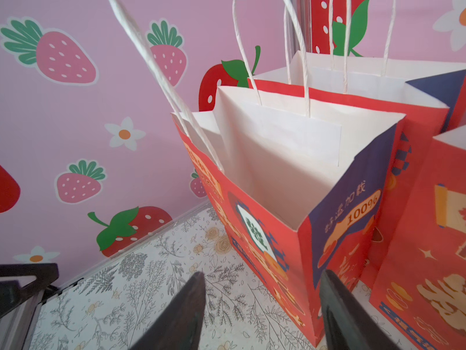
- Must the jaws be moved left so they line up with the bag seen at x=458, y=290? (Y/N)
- N
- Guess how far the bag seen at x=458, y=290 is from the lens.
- 15.0 centimetres
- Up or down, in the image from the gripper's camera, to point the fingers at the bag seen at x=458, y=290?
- down
